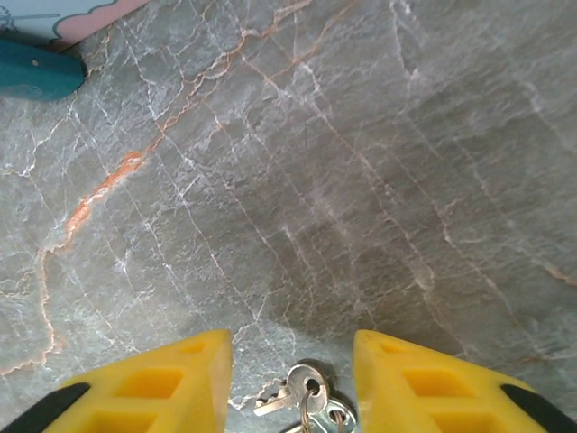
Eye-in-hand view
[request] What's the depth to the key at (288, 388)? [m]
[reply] around 0.106 metres
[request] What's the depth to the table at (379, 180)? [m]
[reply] around 0.083 metres
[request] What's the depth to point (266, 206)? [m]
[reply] around 0.096 metres
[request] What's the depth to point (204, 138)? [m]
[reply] around 0.100 metres
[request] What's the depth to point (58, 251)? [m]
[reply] around 0.139 metres
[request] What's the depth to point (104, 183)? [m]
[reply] around 0.121 metres
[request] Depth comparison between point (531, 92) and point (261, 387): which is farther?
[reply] point (261, 387)
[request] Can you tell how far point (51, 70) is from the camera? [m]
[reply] around 0.104 metres
